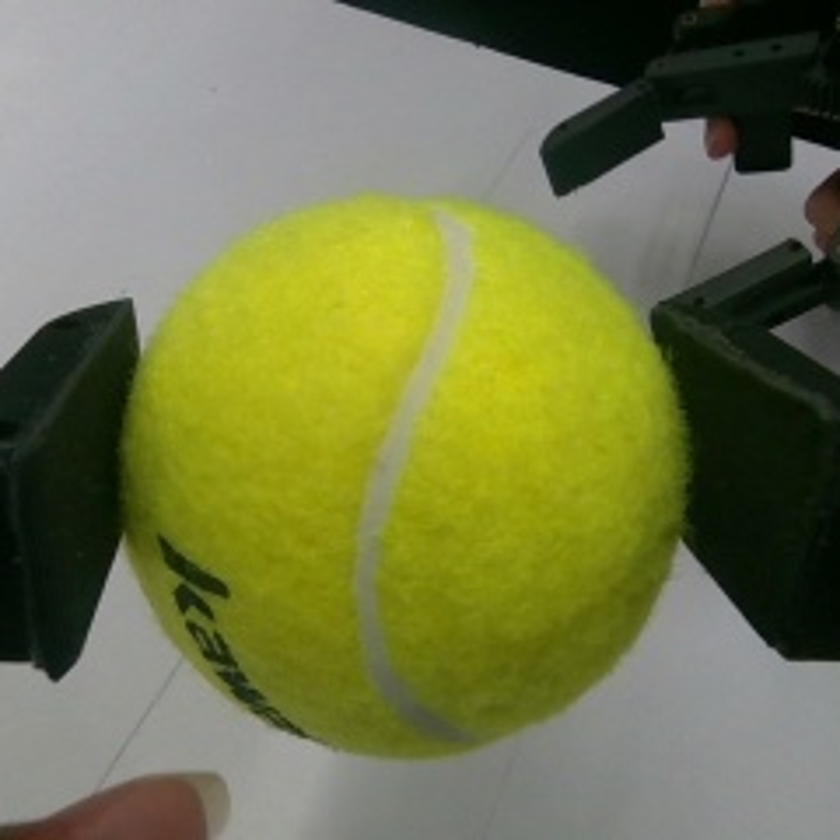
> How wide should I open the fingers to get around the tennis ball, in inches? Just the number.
2.5
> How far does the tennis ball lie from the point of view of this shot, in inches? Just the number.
2.8
